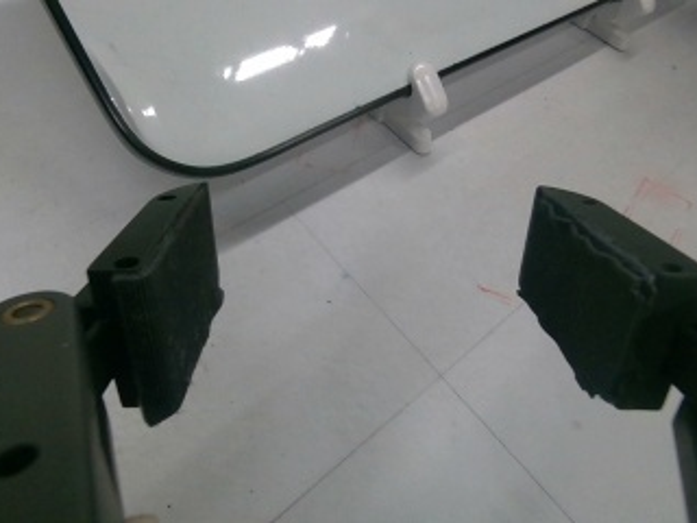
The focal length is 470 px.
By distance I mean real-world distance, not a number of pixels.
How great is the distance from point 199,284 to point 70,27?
0.318ft

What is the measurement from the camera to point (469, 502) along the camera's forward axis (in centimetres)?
14.3

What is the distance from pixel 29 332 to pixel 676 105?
325 millimetres

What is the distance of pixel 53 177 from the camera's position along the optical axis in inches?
7.43

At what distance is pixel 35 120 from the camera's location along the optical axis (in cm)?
20.3

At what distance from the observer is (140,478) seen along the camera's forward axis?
0.134 metres

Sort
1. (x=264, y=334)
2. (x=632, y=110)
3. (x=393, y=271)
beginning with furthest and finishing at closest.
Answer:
(x=632, y=110), (x=393, y=271), (x=264, y=334)

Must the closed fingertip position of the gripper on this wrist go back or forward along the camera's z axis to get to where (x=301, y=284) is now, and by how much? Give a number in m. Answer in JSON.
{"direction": "forward", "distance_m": 0.068}

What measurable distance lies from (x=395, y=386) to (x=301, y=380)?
32 mm

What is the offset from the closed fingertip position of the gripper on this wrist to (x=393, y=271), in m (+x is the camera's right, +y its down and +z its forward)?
(0.014, 0.008, 0.077)

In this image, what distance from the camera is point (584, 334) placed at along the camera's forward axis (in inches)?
3.59

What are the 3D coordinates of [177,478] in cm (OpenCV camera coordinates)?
(-5.0, 6.3, 13.5)

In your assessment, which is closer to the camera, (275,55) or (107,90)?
(107,90)

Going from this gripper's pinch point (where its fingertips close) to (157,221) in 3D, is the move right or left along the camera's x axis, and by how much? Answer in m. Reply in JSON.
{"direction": "left", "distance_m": 0.040}

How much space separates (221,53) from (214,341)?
9.7 cm

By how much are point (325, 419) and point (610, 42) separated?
11.43 inches

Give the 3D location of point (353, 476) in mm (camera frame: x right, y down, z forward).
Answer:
(2, 65, 142)

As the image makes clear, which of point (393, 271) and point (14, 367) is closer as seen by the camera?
point (14, 367)

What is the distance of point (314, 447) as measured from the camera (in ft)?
0.477

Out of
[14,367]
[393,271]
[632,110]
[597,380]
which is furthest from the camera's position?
[632,110]

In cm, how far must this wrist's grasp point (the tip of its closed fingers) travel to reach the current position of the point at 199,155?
7.7

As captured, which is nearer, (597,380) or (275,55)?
(597,380)

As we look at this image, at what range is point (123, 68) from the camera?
0.471 feet

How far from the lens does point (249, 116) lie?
0.536ft

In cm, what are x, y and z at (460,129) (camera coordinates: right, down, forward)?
(5.5, -6.5, 23.5)

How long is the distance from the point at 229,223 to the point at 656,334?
0.488ft

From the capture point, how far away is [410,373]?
16.3 centimetres
